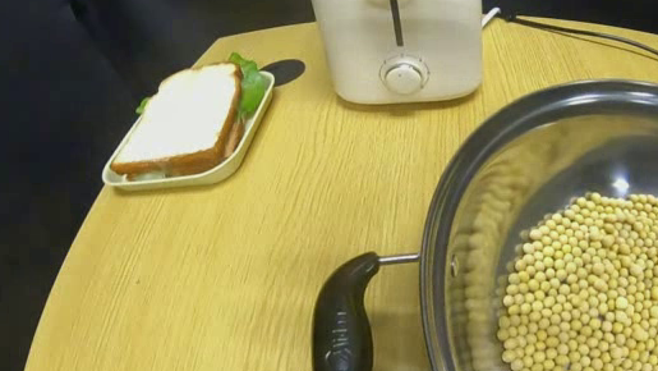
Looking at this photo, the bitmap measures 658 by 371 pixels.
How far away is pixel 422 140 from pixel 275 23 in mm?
372

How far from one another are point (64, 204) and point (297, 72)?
16.59 inches

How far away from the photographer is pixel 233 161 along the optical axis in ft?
0.955

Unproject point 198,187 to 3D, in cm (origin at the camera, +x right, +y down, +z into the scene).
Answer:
(-10.0, -0.1, 30.4)

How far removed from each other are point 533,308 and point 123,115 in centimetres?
64.8

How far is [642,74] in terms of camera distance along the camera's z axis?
0.312m

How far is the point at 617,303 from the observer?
0.165 meters

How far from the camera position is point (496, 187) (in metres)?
0.187

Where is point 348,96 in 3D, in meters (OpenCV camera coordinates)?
(0.013, -0.080, 0.317)

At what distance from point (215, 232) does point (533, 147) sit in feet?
0.669

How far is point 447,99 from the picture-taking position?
302 millimetres

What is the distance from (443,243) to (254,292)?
125 millimetres

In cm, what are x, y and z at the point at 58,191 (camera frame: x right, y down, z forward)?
(-41.1, -1.4, 52.4)

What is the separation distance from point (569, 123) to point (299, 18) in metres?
0.446

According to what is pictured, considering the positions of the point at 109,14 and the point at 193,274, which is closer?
the point at 193,274

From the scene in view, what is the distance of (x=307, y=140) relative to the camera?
1.035ft

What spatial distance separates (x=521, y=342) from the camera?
16.7 centimetres

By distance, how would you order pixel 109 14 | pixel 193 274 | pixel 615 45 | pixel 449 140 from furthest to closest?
pixel 109 14
pixel 615 45
pixel 449 140
pixel 193 274

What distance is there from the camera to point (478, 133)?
0.588 ft

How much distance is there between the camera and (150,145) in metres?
0.300

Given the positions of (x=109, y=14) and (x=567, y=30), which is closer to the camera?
(x=567, y=30)

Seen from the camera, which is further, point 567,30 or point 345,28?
point 567,30

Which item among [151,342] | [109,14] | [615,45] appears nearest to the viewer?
[151,342]
